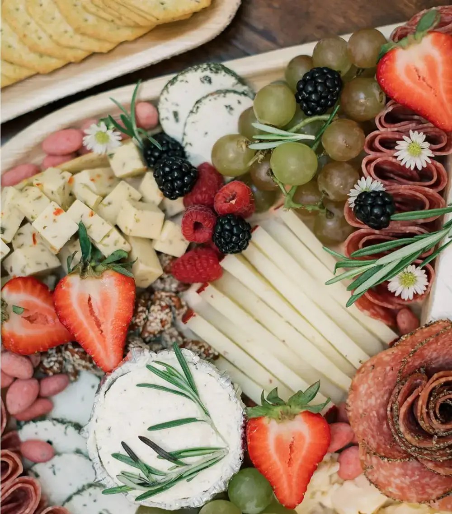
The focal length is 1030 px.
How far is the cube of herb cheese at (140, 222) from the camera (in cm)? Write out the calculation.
Edges: (117, 215), (163, 223)
Real size ≈ 2.4 cm
Size in pixels = √((163 − 117)² + (223 − 215)²) = 47 px
Distance = focal length × real size / size in pixels = 1030 × 2.4 / 47 = 52.6 cm
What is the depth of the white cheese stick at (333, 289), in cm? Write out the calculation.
Edges: (265, 221), (389, 343)
Real size ≈ 8.7 cm
Size in pixels = √((389 − 265)² + (343 − 221)²) = 174 px
Distance = focal length × real size / size in pixels = 1030 × 8.7 / 174 = 51.5 cm
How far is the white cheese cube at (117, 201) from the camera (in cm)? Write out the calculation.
Edges: (102, 218), (133, 187)
Real size ≈ 2.2 cm
Size in pixels = √((133 − 102)² + (218 − 187)²) = 44 px
Distance = focal length × real size / size in pixels = 1030 × 2.2 / 44 = 51.5 cm
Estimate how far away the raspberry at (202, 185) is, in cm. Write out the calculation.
Edges: (207, 162), (186, 208)
Real size ≈ 2.5 cm
Size in pixels = √((207 − 186)² + (208 − 162)²) = 51 px
Distance = focal length × real size / size in pixels = 1030 × 2.5 / 51 = 50.5 cm
